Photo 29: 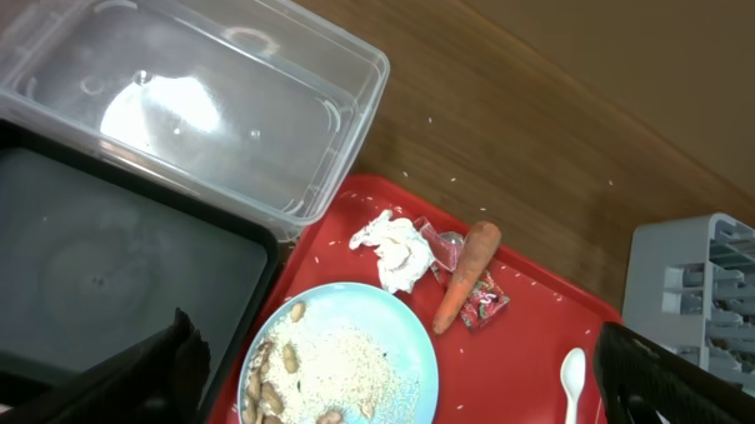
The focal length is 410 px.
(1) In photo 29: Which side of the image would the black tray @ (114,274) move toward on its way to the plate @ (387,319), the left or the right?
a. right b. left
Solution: a.
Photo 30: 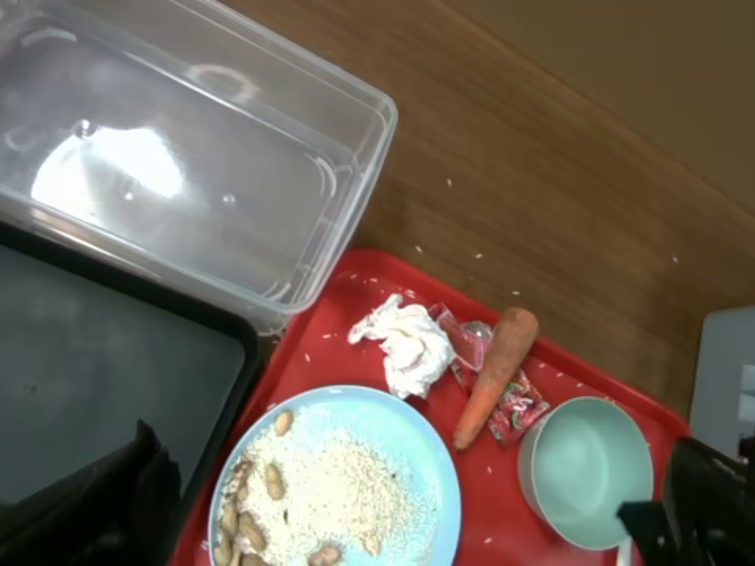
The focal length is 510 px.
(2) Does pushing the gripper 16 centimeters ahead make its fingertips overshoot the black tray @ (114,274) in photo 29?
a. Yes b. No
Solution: b.
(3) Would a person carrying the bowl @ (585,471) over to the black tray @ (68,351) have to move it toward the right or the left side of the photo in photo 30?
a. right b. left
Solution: b.
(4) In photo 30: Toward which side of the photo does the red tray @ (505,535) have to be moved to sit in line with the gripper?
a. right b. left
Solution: b.
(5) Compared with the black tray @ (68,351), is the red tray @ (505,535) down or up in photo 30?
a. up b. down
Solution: b.
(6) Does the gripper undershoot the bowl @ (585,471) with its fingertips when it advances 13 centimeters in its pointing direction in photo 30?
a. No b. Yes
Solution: b.
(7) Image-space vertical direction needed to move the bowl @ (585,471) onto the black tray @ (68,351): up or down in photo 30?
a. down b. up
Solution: b.
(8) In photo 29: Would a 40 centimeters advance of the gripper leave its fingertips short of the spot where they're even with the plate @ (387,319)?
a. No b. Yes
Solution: a.
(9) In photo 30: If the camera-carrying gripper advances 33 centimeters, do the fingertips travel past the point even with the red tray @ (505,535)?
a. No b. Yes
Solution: b.
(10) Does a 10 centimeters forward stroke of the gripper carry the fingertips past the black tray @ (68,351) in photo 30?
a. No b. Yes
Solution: a.
